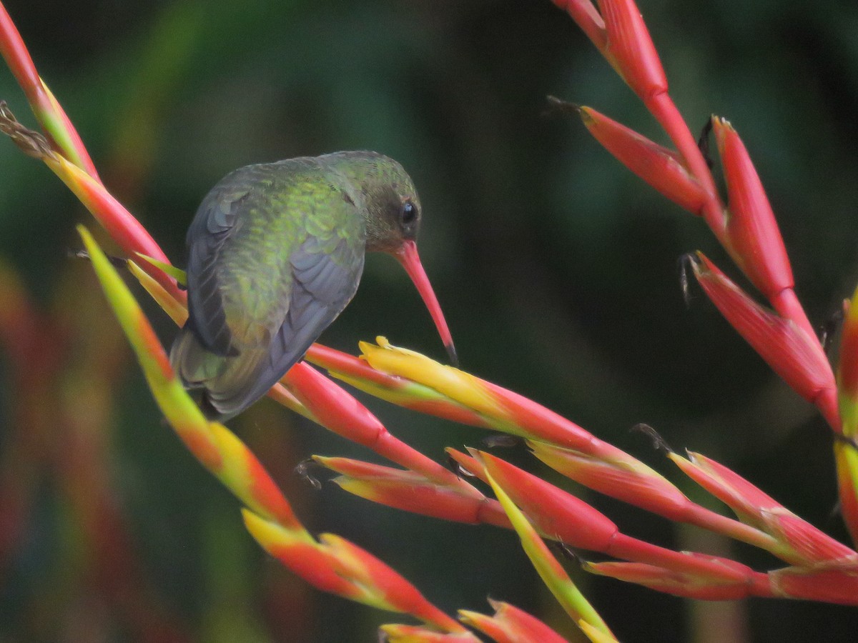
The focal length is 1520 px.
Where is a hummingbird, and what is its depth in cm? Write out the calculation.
Position in the image: (288, 266)
Edges: (180, 377), (391, 158)
Size in the image = sqrt((391 - 180)^2 + (377 - 158)^2) = 304 px
Physical size: about 4.4 cm
Depth = focal length * physical size / size in the image = 1520 * 4.4 / 304 = 22.0 cm
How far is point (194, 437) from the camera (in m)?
0.139
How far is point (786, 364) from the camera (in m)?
0.164
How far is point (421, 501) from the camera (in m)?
0.161
